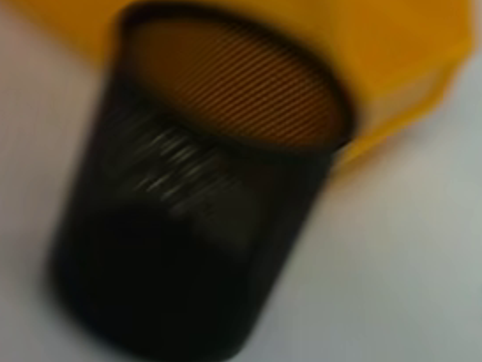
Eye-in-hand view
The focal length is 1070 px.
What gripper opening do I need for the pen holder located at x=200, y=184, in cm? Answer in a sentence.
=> To grasp the pen holder located at x=200, y=184, the gripper must open about 7.4 cm.
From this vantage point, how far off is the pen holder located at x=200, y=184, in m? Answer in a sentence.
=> The distance from the camera to the pen holder located at x=200, y=184 is 0.319 m.
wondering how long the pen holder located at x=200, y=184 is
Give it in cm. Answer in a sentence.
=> The true length of the pen holder located at x=200, y=184, not its pixel size, is 12.2 cm.
